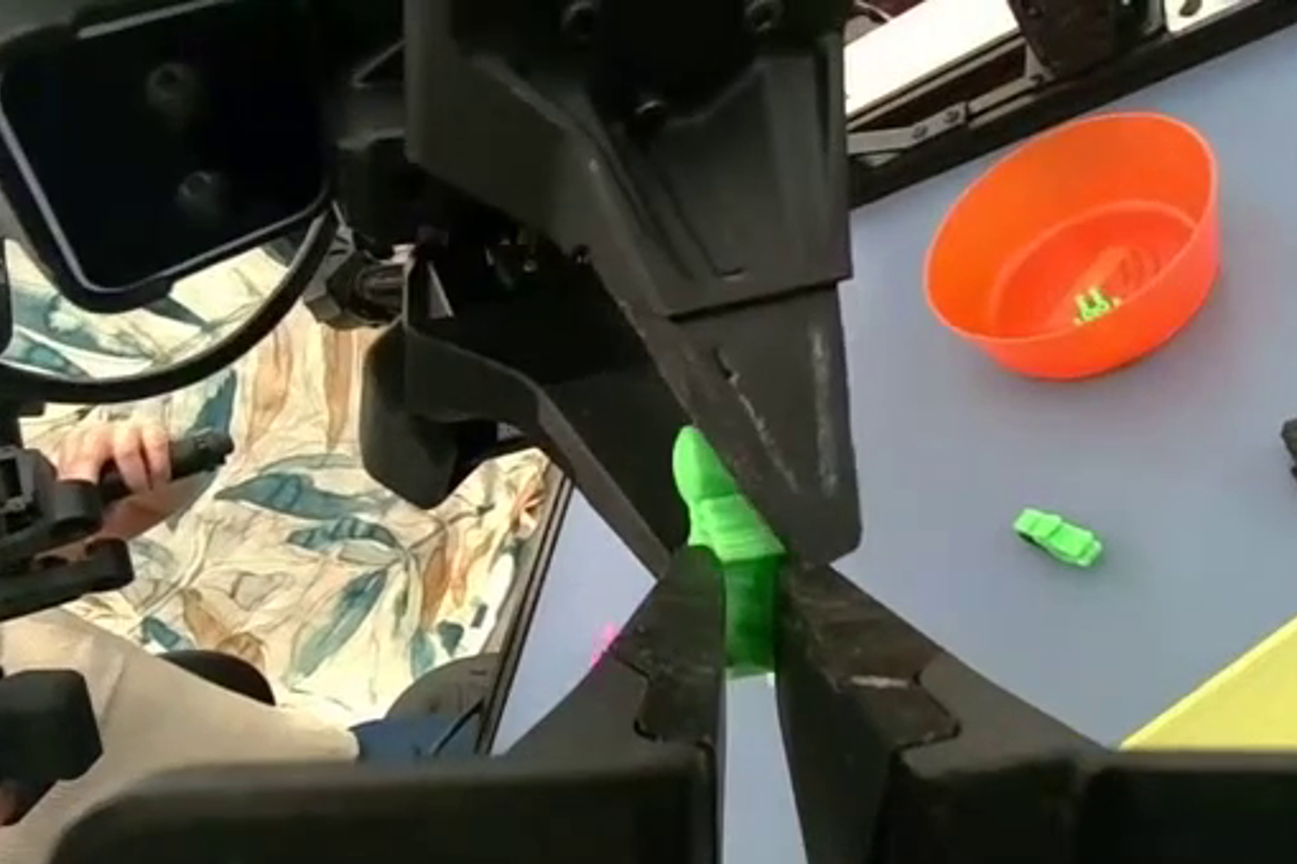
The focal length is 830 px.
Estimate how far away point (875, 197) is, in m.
0.52
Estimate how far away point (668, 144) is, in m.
0.11
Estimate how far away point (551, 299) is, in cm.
15.2
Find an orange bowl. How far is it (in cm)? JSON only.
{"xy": [1076, 228], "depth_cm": 38.8}
